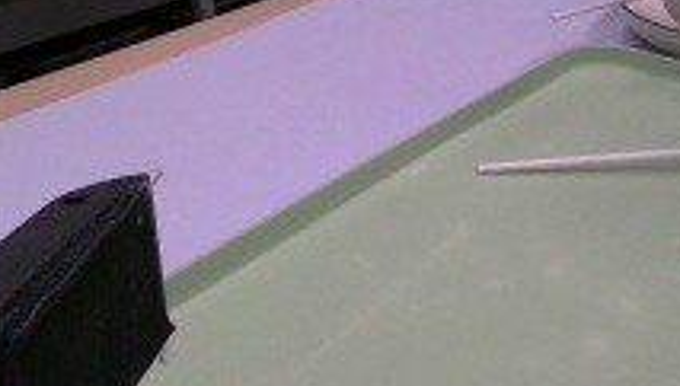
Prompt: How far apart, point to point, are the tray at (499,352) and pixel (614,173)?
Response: 13.7 cm

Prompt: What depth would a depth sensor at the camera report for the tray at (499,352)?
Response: 24.6 cm

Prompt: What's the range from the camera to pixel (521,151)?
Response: 36.0 cm

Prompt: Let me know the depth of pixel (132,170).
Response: 38.5 cm

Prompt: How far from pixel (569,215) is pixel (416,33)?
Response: 24.5 cm

